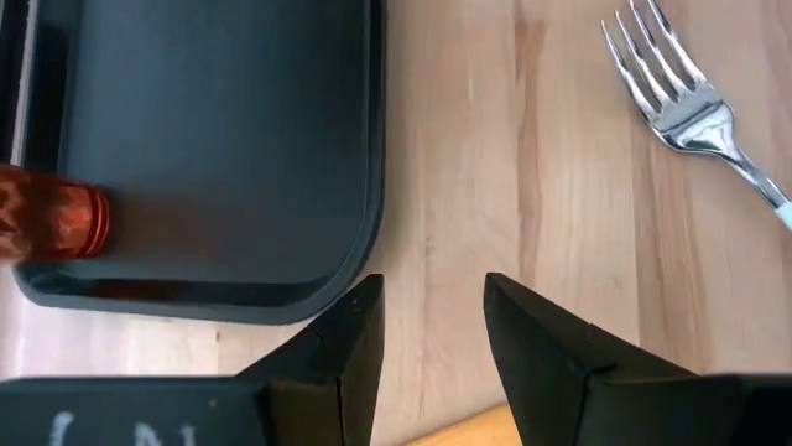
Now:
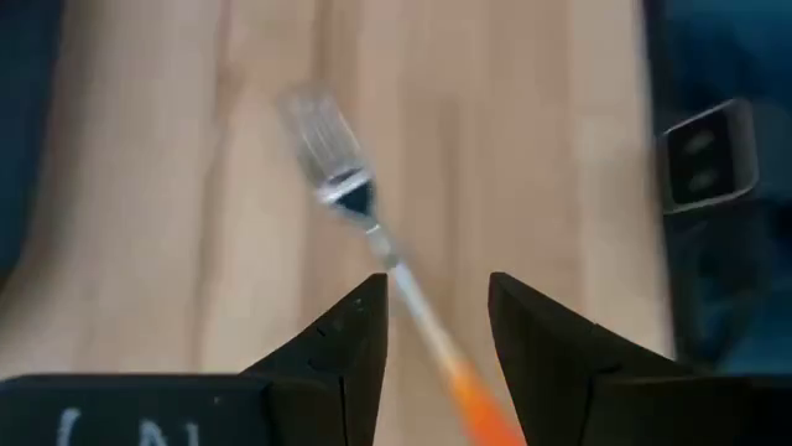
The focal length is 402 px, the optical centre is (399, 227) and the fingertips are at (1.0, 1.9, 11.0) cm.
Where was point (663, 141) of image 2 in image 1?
out of view
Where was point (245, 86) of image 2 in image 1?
[546, 28]
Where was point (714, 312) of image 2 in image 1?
out of view
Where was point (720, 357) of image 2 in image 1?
out of view
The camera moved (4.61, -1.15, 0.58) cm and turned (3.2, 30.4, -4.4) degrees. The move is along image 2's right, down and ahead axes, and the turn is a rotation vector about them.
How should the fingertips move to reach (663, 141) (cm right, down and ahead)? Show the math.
In image 1: out of view, so can't triangulate
Depth: about 21.3 cm
Right of the camera: about 14.2 cm
Down from the camera: about -4.6 cm
Offset = (right, down, depth) - fingertips = (14.2, -4.6, 21.3) - (1.0, 1.9, 11.0) = (13.2, -6.5, 10.3) cm
Between the fingers? no
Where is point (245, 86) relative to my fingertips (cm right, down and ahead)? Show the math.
In image 1: (546, 28)
Lens distortion: small
Without the rotation = (546, 28) rotated by (-3.2, -30.4, 4.4) degrees = (338, 68)
Parallax in x = 338 - 245 = 93 px
Pixels from centre = 338 - 399 = -61 px
Depth = (focal length * move right - pixels from centre * move ahead) / parallax = (402 * 4.61 - (-61) * 0.58) / 93 = (1853.22 - (-35.38)) / 93 = 1888.6 / 93 = 20.3 cm
Right of the camera = (x - centre x) * depth / focal length = (245 - 399) * 20.3 / 402 = -7.8 cm
Down from the camera = (y - centre y) * depth / focal length = (86 - 227) * 20.3 / 402 = -7.1 cm
Offset = (right, down, depth) - fingertips = (-7.8, -7.1, 20.3) - (1.0, 1.9, 11.0) = (-8.8, -9.0, 9.3) cm
Between the fingers? no
